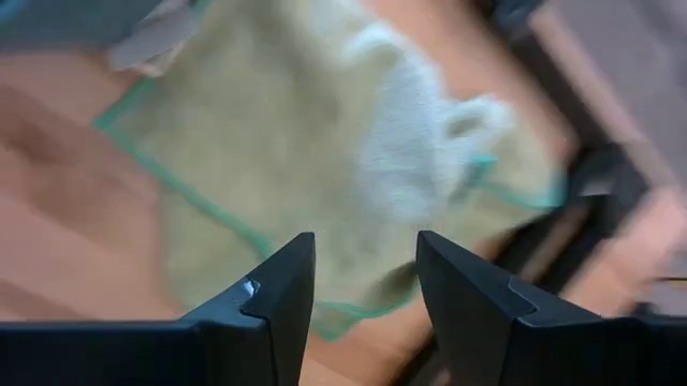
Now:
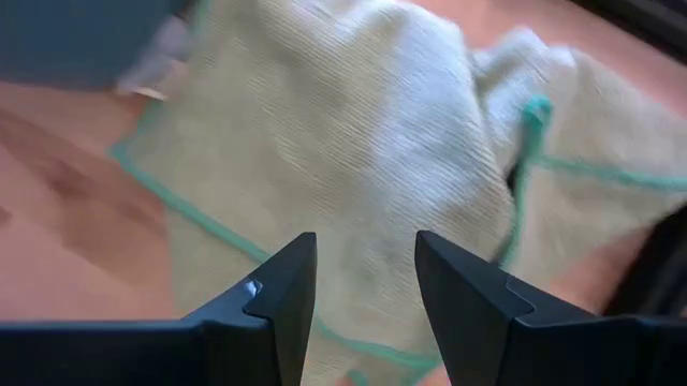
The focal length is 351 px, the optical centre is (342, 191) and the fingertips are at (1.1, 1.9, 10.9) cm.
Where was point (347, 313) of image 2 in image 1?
[324, 285]
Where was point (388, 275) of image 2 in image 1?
[361, 260]
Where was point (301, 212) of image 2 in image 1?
[291, 203]
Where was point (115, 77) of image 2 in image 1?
[107, 47]
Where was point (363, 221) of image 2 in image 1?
[346, 217]
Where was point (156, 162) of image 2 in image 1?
[150, 140]
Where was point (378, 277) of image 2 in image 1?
[353, 261]
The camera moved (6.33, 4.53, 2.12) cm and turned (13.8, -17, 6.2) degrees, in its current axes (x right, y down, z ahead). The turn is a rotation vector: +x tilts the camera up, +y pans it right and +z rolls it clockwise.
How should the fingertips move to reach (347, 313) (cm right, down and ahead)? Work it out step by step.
Same point in image 1: (324, 285)
Lens distortion: small
Corrected for the turn = (324, 285) rotated by (-13.8, 17, -6.2) degrees = (451, 385)
Shift in x = 451 - 347 = 104 px
Pixels from centre = 451 - 342 = 109 px
Depth = (focal length * move right - pixels from centre * move ahead) / shift = (351 * 6.33 - 109 * 2.12) / 104 = (2221.83 - 231.08) / 104 = 1990.75 / 104 = 19.1 cm
Right of the camera = (x - centre x) * depth / focal length = (347 - 342) * 19.1 / 351 = 0.3 cm
Down from the camera = (y - centre y) * depth / focal length = (313 - 191) * 19.1 / 351 = 6.6 cm
Offset = (right, down, depth) - fingertips = (0.3, 6.6, 19.1) - (1.1, 1.9, 10.9) = (-0.8, 4.7, 8.2) cm
Between the fingers? no
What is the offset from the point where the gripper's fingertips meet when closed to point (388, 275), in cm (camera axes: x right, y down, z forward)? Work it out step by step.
Same point in image 1: (361, 260)
Lens distortion: small
Corrected for the turn = (361, 260) rotated by (-13.8, 17, -6.2) degrees = (491, 354)
Shift in x = 491 - 388 = 103 px
Pixels from centre = 491 - 342 = 149 px
Depth = (focal length * move right - pixels from centre * move ahead) / shift = (351 * 6.33 - 149 * 2.12) / 103 = (2221.83 - 315.88) / 103 = 1905.95 / 103 = 18.5 cm
Right of the camera = (x - centre x) * depth / focal length = (388 - 342) * 18.5 / 351 = 2.4 cm
Down from the camera = (y - centre y) * depth / focal length = (275 - 191) * 18.5 / 351 = 4.4 cm
Offset = (right, down, depth) - fingertips = (2.4, 4.4, 18.5) - (1.1, 1.9, 10.9) = (1.3, 2.5, 7.6) cm
Between the fingers? no
